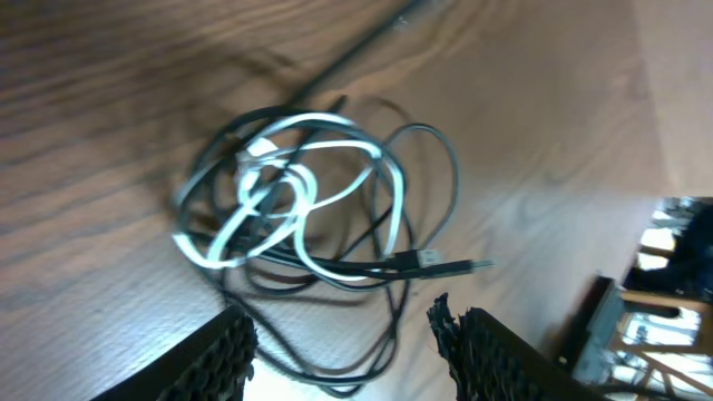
Operator: Checking: how far is pixel (205, 72) from my camera right now, in cm?
Robot: 21 cm.
Operator: the camera and pixel (583, 46) less than 26 cm apart? Answer yes or no.
Robot: No.
Operator: How far from the camera would you say pixel (203, 149) is, in cm?
Robot: 21 cm.
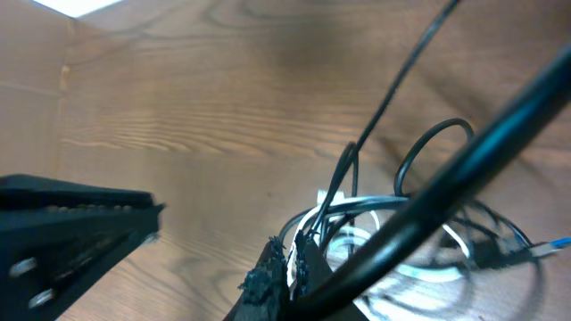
Operator: Checking: how far is pixel (401, 24) from my camera right now, in cm?
Robot: 36 cm.
Operator: the camera and pixel (339, 138) less than 20 cm apart? Answer yes or no.
Robot: No.
Operator: How far from the camera would you say pixel (511, 209) is, in cm?
Robot: 29 cm.
